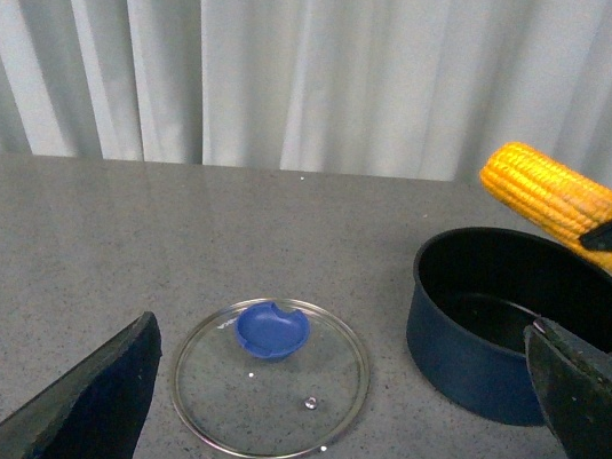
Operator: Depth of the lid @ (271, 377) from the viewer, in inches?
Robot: 15.3 in
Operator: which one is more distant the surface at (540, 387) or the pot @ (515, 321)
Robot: the pot @ (515, 321)
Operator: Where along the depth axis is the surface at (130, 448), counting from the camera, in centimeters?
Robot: 8.7 cm
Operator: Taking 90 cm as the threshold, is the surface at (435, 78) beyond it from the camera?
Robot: no
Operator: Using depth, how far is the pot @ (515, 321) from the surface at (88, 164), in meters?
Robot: 0.679 m
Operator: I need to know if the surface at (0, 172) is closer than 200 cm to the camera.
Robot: yes
